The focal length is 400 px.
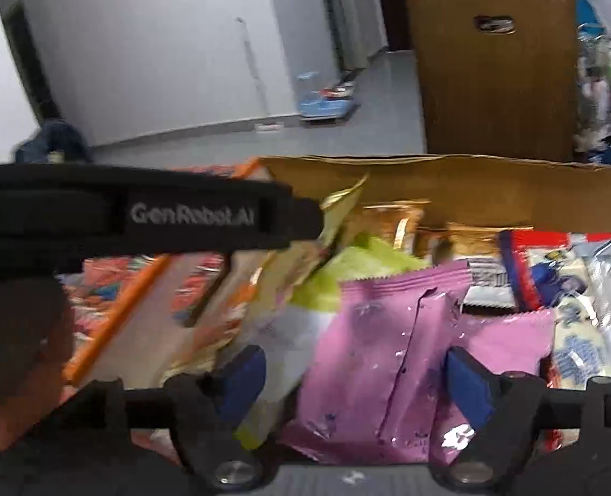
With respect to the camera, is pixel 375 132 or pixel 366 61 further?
pixel 366 61

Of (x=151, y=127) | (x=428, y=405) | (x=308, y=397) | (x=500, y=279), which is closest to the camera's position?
(x=428, y=405)

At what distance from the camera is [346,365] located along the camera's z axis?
15.5cm

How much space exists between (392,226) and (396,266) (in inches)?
1.35

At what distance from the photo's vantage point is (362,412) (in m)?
0.14

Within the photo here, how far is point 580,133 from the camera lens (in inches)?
56.80

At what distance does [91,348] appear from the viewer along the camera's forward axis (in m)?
0.17

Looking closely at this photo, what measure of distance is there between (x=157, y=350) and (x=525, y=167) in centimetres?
24.2

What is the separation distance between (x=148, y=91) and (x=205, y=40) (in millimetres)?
731

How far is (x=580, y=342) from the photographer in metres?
0.14

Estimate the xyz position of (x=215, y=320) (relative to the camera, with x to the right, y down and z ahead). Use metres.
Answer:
(-0.057, 0.044, 0.245)

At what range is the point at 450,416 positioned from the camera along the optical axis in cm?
13.1

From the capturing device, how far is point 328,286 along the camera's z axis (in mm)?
216

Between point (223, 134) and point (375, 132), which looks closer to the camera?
point (375, 132)

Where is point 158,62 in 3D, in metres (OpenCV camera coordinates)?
(-1.124, -1.363, 2.634)

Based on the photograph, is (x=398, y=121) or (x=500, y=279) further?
(x=398, y=121)

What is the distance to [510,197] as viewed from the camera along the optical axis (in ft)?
0.78

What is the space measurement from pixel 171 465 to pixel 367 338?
0.11 meters

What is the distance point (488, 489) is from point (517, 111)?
2.906 feet

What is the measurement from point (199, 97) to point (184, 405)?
2.96 meters

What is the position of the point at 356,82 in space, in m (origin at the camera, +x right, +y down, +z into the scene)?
(0.398, -1.385, 3.149)

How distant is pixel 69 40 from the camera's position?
2.80 metres

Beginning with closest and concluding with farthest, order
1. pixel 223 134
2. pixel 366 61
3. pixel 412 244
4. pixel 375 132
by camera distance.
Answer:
pixel 412 244, pixel 375 132, pixel 223 134, pixel 366 61
